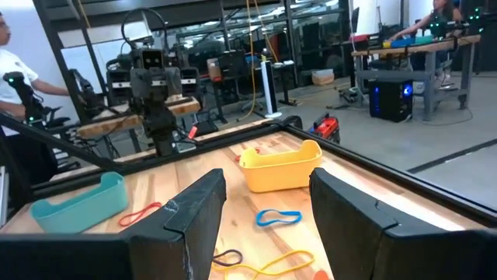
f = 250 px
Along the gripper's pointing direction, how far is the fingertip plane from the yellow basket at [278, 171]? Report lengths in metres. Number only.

0.309

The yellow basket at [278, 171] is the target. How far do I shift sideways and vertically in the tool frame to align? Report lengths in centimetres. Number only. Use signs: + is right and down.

(+4.4, +16.1)

